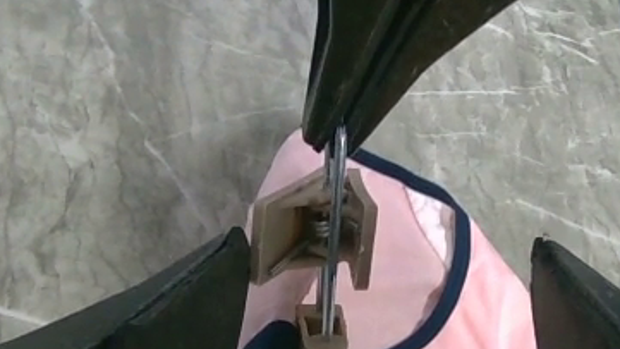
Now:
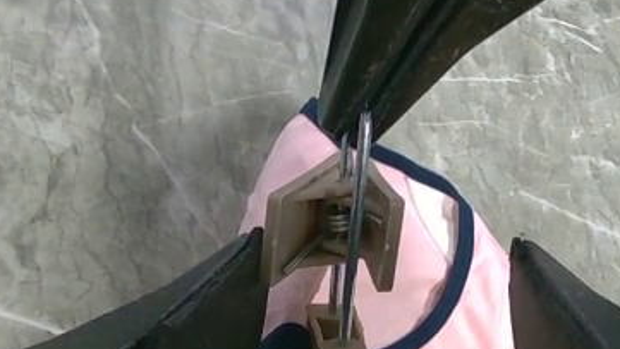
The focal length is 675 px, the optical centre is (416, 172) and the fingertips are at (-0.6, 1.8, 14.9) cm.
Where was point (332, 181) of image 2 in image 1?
[317, 190]
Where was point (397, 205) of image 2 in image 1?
[371, 210]
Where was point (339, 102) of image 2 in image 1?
[317, 117]
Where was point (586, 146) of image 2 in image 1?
[583, 156]
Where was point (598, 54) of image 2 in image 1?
[594, 65]
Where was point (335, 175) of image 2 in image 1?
[320, 184]
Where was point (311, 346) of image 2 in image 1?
[299, 342]
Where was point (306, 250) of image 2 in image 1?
[293, 253]
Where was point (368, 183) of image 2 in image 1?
[347, 190]
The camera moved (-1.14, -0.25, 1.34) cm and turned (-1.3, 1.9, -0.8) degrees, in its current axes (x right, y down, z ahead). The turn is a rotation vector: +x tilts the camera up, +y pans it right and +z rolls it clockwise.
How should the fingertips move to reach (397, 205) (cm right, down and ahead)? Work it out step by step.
In image 1: (371, 210)
Lens distortion: small
Corrected for the turn = (371, 210) rotated by (1.3, -1.9, 0.8) degrees = (348, 194)
Disparity in x = 348 − 397 = -49 px
Pixels from centre = 348 − 416 = -68 px
Depth = (focal length × move right − pixels from centre × move ahead) ÷ disparity = (675 × (-1.14) − (-68) × 1.34) ÷ (-49) = (-769.5 − (-91.12)) ÷ (-49) = -678.38 ÷ (-49) = 13.8 cm
Right of the camera = (x − centre x) × depth ÷ focal length = (397 − 416) × 13.8 ÷ 675 = -0.4 cm
Down from the camera = (y − centre y) × depth ÷ focal length = (205 − 172) × 13.8 ÷ 675 = 0.7 cm
From the fingertips = (right, down, depth) − fingertips = (-0.4, 0.7, 13.8) − (-0.6, 1.8, 14.9) = (0.2, -1.1, -1.1) cm
Between the fingers? maybe
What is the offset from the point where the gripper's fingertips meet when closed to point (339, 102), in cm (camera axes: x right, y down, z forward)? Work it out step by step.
In image 1: (317, 117)
Lens distortion: small
Corrected for the turn = (317, 117) rotated by (1.3, -1.9, 0.8) degrees = (295, 100)
Disparity in x = 295 − 339 = -44 px
Pixels from centre = 295 − 416 = -121 px
Depth = (focal length × move right − pixels from centre × move ahead) ÷ disparity = (675 × (-1.14) − (-121) × 1.34) ÷ (-44) = (-769.5 − (-162.14)) ÷ (-44) = -607.36 ÷ (-44) = 13.8 cm
Right of the camera = (x − centre x) × depth ÷ focal length = (339 − 416) × 13.8 ÷ 675 = -1.6 cm
Down from the camera = (y − centre y) × depth ÷ focal length = (102 − 172) × 13.8 ÷ 675 = -1.4 cm
From the fingertips = (right, down, depth) − fingertips = (-1.6, -1.4, 13.8) − (-0.6, 1.8, 14.9) = (-1.0, -3.2, -1.1) cm
Between the fingers? no
